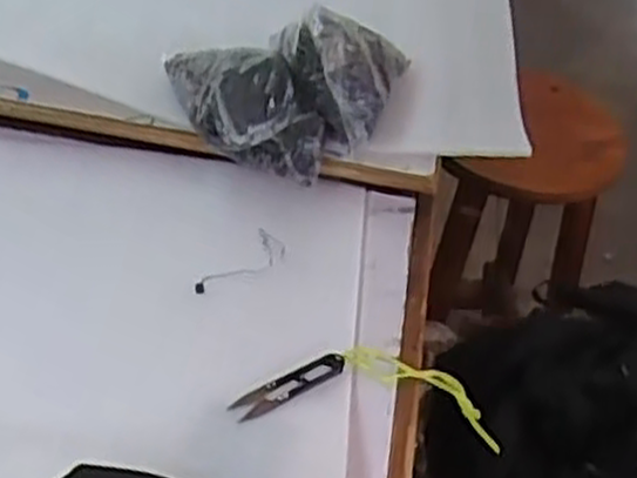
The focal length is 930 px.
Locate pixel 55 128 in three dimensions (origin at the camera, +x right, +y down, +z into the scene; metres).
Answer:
(-0.250, -0.105, 0.874)

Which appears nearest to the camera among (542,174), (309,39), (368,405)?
(368,405)

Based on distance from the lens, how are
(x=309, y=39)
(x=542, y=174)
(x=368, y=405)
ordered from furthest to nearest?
(x=542, y=174) → (x=309, y=39) → (x=368, y=405)

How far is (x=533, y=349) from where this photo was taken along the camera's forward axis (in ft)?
3.100

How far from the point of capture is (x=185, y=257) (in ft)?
2.595

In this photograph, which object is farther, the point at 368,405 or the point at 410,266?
the point at 410,266

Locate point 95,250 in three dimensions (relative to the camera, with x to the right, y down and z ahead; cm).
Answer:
(-19.0, 1.0, 78.7)

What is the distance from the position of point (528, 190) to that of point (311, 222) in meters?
0.448

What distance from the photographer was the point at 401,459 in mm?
696

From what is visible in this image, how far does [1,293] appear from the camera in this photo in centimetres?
76.0

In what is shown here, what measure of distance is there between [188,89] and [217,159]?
7.5 centimetres

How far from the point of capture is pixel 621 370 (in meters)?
0.864

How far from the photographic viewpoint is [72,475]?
583 millimetres

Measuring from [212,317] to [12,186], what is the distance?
0.217m

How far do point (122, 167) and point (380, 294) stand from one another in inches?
10.34

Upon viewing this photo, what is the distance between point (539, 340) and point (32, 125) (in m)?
0.548

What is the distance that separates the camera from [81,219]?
80.0 centimetres

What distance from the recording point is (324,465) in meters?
0.669

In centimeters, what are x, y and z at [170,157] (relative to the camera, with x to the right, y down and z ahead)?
(-13.9, -7.6, 86.8)

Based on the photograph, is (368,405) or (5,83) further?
(5,83)

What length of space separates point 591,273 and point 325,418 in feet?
4.738

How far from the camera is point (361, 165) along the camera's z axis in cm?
86.1

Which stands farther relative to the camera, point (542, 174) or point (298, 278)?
point (542, 174)
